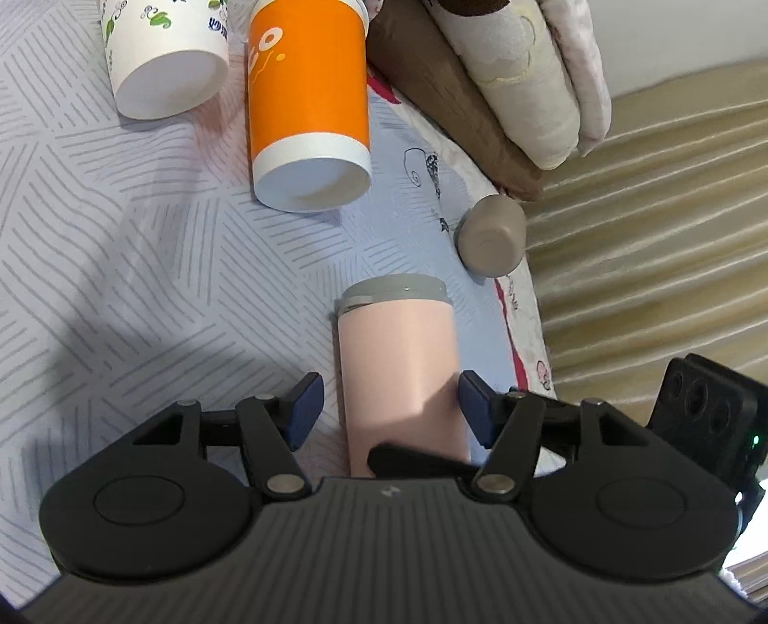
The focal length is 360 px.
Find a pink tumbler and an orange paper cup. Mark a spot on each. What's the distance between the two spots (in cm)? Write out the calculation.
Pink tumbler: pixel (401, 364), depth ~ 15.4 cm
Orange paper cup: pixel (307, 105), depth ~ 14.5 cm
Offset across the image ~ 12.5 cm
Depth offset = 15.4 - 14.5 = 0.9 cm
Total distance = sqrt(offset across the image**2 + depth offset**2) = sqrt(12.5**2 + 0.9**2) = 12.5 cm
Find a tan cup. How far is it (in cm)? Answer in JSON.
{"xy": [491, 235], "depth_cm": 36.3}
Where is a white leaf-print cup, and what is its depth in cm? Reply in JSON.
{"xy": [165, 52], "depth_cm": 8.7}
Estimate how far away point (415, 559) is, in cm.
4.1
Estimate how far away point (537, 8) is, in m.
0.341
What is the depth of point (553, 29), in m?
0.392
